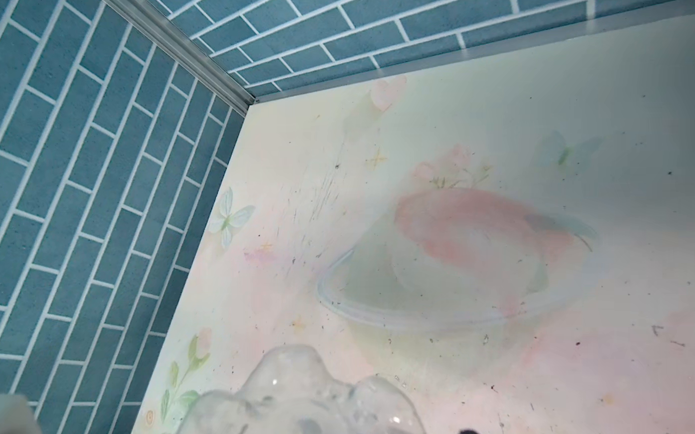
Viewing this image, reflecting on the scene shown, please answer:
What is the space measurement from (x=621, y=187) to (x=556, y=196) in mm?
43

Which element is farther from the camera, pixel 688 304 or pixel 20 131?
pixel 20 131

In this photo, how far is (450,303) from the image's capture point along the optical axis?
13.02 inches

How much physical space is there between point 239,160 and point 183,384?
1.233ft

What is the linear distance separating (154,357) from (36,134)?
400 mm

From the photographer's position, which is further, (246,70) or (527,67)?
(246,70)

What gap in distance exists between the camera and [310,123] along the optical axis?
550 millimetres

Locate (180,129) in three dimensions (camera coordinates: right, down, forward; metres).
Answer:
(-0.314, -0.151, 0.622)

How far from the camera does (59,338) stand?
1.554 ft

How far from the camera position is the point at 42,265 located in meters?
0.456

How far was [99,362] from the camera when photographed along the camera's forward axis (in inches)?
20.45

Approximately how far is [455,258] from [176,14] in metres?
0.541

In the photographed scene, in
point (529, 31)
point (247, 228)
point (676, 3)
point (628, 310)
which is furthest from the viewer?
point (247, 228)

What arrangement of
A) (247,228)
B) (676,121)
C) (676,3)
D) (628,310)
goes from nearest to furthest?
1. (628,310)
2. (676,121)
3. (676,3)
4. (247,228)

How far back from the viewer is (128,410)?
0.563 meters

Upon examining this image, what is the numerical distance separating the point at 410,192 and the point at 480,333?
162 millimetres

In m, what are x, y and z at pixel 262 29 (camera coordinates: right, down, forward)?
(-0.130, -0.257, 0.521)

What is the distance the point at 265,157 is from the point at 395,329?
0.369 metres

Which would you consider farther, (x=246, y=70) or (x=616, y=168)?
(x=246, y=70)

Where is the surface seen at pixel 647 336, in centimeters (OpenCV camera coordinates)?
(21.0, 8.0, 25.5)

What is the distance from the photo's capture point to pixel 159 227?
597mm

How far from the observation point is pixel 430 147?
1.352 feet

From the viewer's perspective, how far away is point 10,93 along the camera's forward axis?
16.92 inches
